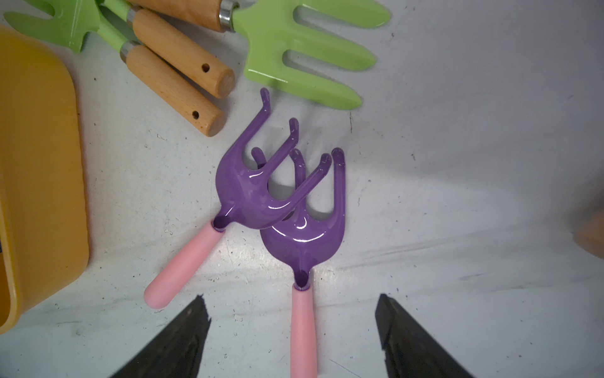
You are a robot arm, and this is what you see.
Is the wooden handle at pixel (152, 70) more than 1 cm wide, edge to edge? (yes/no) Yes
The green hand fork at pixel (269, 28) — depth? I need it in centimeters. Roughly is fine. Around 15 cm
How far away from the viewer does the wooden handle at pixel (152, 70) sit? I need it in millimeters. Around 158 mm
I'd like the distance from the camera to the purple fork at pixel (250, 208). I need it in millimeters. Around 170 mm
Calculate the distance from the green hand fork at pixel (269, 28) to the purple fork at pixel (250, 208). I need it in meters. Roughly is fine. Around 0.12 m
